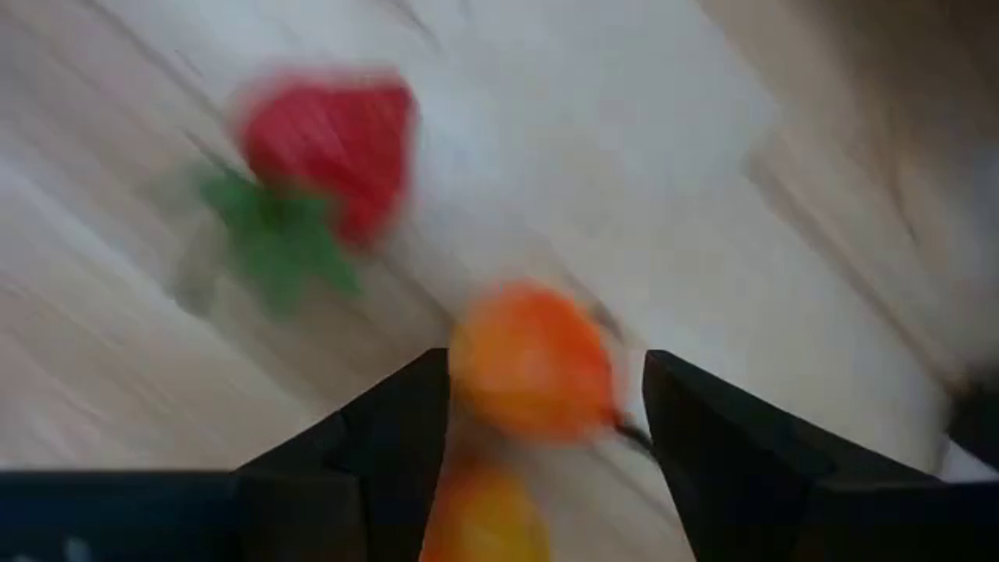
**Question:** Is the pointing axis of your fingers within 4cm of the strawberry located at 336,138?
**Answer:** Nope

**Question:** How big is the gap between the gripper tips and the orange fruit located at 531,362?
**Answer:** 0.3in

